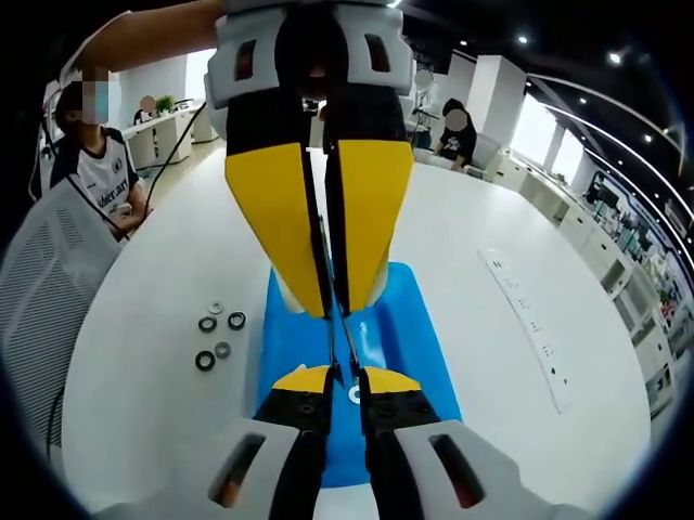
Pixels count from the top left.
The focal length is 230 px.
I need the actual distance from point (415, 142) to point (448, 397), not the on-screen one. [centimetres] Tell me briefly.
237.2 cm or so.
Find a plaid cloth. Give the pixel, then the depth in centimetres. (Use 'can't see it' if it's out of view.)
can't see it
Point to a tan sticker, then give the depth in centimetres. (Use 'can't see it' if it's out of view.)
can't see it
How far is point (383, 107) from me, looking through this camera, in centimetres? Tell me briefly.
Its depth is about 5.6 cm.
